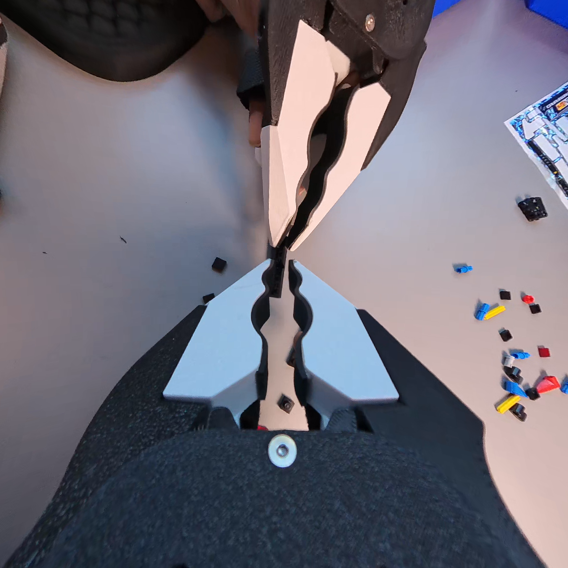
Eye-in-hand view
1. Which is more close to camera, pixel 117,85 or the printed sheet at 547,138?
pixel 117,85
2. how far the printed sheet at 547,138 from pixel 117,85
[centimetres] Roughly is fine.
43 centimeters
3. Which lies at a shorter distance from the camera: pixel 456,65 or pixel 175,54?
pixel 175,54
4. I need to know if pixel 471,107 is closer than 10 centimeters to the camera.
no
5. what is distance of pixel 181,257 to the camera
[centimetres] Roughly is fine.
17 centimeters
